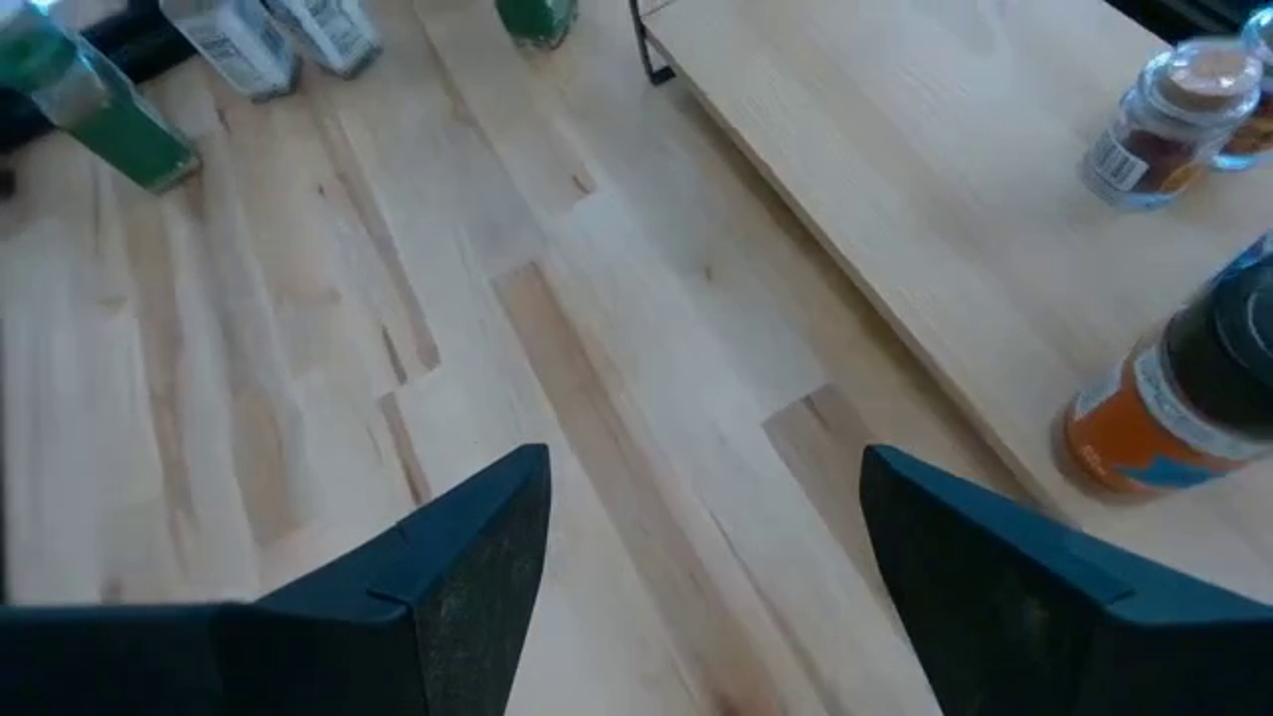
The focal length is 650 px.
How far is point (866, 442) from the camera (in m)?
0.309
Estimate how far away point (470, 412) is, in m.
0.353
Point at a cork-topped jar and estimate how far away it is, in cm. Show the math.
Position in the image: (1190, 100)
Opposite edges: (1133, 88), (1215, 154)
Span in pixels = sqrt((1215 - 1133)^2 + (154 - 88)^2) = 105 px
Actual span ≈ 4.0 cm
Distance = focal length * actual span / span in pixels = 650 * 4.0 / 105 = 24.8 cm
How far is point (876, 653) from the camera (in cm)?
27.2
